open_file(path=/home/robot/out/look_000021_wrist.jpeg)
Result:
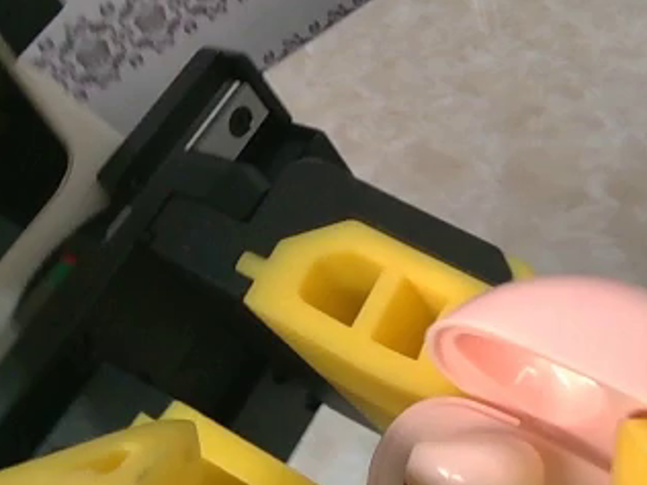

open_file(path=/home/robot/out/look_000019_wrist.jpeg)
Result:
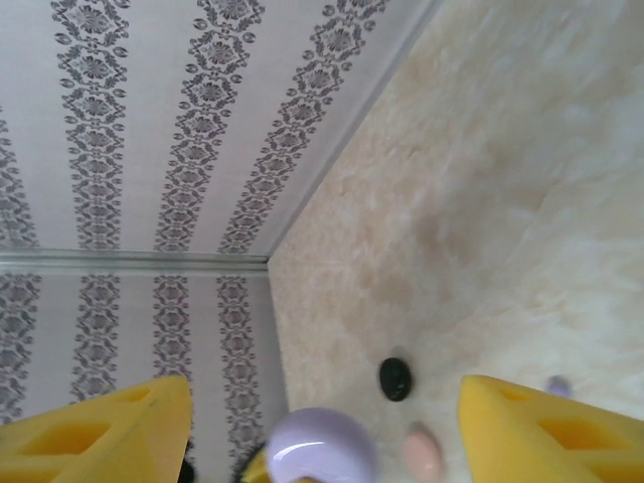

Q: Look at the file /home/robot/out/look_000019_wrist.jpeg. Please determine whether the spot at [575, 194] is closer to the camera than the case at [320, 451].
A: no
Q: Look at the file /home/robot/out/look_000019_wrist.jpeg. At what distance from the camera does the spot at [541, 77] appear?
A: 31.9 cm
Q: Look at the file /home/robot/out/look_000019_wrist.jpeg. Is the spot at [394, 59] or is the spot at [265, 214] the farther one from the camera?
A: the spot at [265, 214]
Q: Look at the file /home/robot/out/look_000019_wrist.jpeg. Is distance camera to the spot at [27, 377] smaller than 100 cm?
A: yes
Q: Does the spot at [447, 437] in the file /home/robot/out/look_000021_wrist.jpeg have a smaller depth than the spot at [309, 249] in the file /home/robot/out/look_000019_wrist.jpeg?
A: yes
